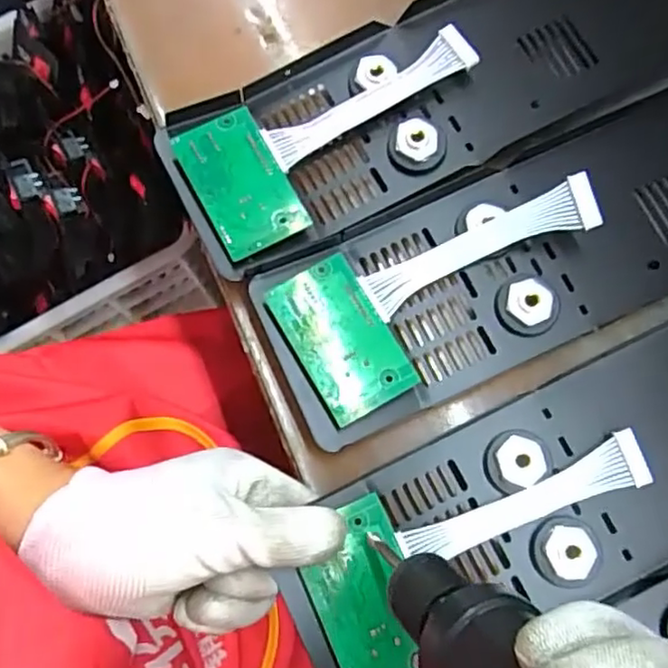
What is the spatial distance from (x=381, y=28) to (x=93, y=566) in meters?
0.30

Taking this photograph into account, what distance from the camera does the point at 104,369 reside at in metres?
0.47

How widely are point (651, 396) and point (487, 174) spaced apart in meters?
0.14

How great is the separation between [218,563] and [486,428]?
0.14 metres

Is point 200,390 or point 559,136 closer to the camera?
point 559,136

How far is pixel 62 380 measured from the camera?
1.497 ft

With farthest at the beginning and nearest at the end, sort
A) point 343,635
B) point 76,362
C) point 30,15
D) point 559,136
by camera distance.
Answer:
1. point 30,15
2. point 76,362
3. point 559,136
4. point 343,635

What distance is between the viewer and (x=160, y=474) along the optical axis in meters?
0.27

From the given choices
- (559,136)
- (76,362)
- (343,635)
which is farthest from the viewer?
(76,362)

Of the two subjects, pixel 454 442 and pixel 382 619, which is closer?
pixel 382 619

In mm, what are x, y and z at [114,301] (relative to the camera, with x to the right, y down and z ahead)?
(-286, -42, 840)

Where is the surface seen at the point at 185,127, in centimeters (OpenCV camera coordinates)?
(-7.7, -10.7, 33.6)

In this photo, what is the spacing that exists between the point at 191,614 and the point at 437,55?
29.7cm

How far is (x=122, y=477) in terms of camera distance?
270 mm

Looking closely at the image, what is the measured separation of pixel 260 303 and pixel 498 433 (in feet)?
0.42

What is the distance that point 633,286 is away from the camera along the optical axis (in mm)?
321

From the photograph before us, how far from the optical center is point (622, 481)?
0.29 m

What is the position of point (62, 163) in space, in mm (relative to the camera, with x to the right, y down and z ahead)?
(-294, -185, 702)

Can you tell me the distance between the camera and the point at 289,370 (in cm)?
30.7

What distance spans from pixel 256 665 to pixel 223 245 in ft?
0.92

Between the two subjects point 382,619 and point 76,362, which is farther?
point 76,362

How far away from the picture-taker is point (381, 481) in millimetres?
299

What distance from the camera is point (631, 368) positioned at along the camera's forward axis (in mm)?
308
